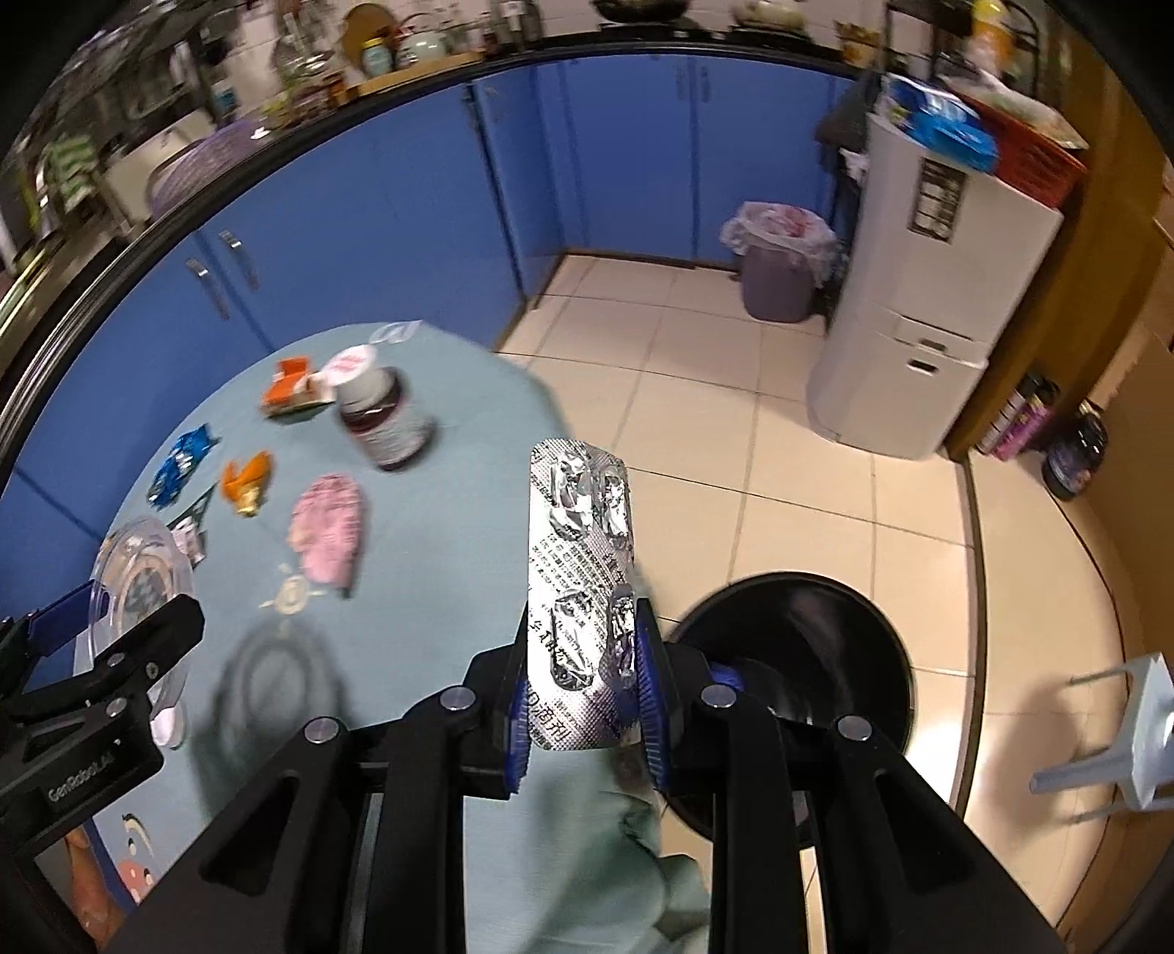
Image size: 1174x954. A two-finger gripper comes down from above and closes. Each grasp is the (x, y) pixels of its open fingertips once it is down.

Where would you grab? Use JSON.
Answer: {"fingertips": [[285, 541], [373, 532]]}

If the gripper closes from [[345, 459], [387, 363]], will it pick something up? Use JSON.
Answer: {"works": true}

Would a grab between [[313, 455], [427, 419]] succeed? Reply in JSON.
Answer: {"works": false, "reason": "slips"}

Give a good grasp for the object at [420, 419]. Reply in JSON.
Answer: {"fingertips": [[327, 410], [429, 398]]}

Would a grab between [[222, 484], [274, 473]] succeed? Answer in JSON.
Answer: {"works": true}

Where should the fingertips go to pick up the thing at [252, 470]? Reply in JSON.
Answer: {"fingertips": [[217, 481], [284, 476]]}

